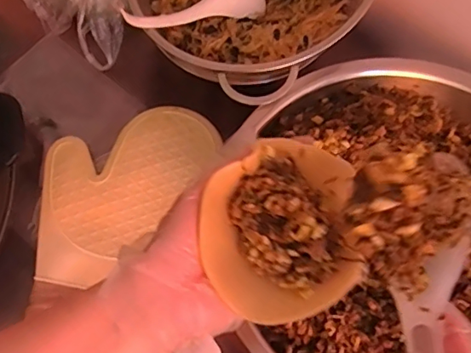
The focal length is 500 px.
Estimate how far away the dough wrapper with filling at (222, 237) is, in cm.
33.8
